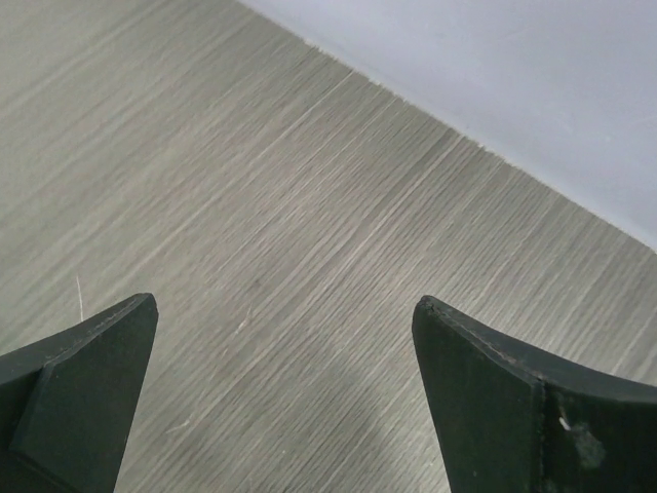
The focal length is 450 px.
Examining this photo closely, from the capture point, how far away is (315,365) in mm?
228

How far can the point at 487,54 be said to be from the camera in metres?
0.27

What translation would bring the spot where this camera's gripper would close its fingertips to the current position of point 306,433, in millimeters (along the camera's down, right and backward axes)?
(71, 5, -65)

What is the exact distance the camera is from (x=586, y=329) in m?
0.24

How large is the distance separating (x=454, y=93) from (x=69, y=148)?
0.862 ft

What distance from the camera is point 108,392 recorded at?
10.7 centimetres

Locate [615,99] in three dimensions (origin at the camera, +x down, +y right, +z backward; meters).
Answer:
(-0.076, 0.147, -0.241)

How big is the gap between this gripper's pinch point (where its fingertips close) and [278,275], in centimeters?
10.3

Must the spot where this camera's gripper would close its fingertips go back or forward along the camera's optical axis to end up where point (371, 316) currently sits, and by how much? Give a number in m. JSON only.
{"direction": "forward", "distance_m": 0.092}

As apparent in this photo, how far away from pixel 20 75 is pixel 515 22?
348 millimetres

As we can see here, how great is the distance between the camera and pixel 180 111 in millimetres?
305

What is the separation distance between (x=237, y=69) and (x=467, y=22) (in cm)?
15.8

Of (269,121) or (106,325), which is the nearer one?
(106,325)

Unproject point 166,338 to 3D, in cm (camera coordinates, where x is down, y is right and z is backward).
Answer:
(5.0, -8.8, -23.4)

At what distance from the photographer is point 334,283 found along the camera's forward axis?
0.813 ft

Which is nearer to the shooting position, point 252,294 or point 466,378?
point 466,378

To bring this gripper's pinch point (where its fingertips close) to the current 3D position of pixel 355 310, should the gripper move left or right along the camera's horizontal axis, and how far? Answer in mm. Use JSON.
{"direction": "right", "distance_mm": 31}

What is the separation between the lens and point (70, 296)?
0.799 ft

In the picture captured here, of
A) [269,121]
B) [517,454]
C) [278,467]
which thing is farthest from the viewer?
[269,121]

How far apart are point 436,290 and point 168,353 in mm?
148

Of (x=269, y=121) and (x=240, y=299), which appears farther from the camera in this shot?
(x=269, y=121)

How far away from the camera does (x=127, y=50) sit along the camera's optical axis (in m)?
0.33

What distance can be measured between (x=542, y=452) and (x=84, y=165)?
0.30 meters

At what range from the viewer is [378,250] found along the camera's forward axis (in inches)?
10.14

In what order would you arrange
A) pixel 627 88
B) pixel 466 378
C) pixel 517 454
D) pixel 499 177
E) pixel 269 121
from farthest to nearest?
1. pixel 269 121
2. pixel 499 177
3. pixel 627 88
4. pixel 466 378
5. pixel 517 454

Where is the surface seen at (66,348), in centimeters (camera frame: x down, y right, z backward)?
(2.2, -5.7, -9.1)

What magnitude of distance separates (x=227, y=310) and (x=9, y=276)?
0.449ft
